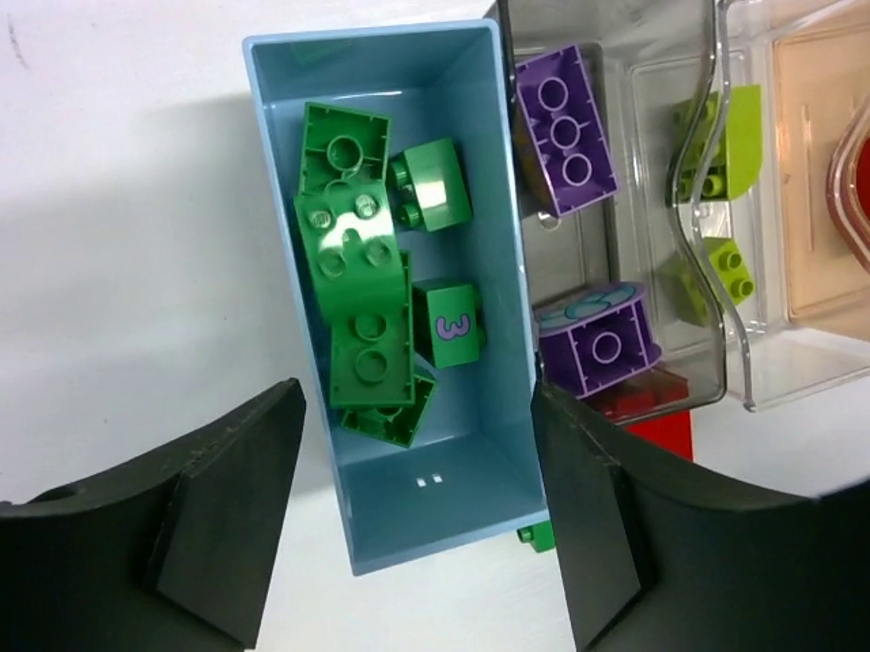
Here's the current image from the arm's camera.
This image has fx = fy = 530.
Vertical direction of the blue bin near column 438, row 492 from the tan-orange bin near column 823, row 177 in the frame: down
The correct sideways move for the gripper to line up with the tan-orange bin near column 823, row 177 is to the right.
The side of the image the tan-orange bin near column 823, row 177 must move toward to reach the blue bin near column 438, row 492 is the left.
